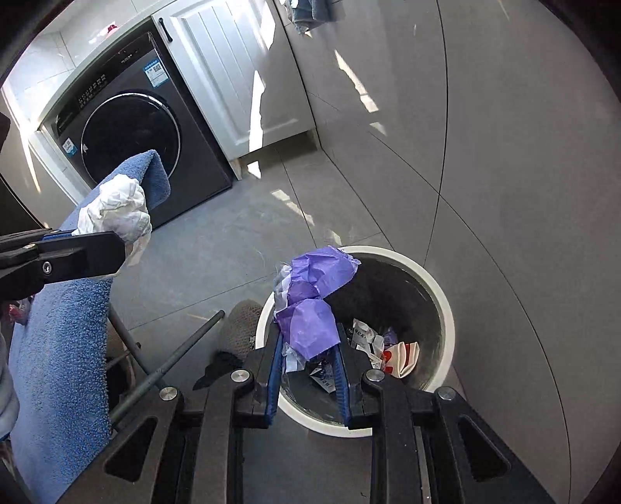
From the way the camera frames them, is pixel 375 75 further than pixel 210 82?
No

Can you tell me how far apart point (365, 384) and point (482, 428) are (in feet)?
0.146

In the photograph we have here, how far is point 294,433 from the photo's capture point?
17.78 inches

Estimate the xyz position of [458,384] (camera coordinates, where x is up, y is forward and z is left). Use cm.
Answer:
(-25.1, 40.3, -33.4)

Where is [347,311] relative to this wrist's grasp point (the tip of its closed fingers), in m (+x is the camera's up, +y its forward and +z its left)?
(-0.037, 0.292, -0.073)

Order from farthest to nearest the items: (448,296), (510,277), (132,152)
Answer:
1. (132,152)
2. (448,296)
3. (510,277)

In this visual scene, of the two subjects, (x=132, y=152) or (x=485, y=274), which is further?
(x=132, y=152)

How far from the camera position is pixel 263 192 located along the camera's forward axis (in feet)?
3.054

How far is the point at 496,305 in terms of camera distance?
0.799 ft

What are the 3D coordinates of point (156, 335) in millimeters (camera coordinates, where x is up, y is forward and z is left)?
(-227, 691, 518)

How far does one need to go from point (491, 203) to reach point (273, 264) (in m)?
0.604

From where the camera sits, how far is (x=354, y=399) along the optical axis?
70 mm

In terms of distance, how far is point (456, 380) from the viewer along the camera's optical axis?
0.409 metres

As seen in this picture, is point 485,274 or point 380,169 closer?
point 485,274

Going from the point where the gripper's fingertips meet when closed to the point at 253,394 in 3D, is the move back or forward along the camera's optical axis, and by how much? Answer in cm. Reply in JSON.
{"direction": "back", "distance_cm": 5.6}

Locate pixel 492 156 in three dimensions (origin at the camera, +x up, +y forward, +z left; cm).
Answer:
(11.4, 16.5, -18.7)

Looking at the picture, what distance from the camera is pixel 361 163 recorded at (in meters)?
0.600

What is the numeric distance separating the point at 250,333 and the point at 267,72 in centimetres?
89.8

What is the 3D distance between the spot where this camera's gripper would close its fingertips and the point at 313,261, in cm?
4.1

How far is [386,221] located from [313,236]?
0.235m

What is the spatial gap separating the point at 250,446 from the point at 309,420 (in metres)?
0.367

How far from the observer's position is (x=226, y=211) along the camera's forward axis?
92.9 cm

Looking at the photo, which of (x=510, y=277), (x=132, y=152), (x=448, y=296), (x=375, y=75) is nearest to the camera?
(x=510, y=277)

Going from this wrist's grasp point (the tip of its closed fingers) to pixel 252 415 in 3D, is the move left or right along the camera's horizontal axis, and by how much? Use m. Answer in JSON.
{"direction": "left", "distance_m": 0.018}

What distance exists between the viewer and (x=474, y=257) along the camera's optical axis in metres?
0.270

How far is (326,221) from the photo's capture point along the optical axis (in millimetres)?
758

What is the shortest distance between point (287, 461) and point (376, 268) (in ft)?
1.535
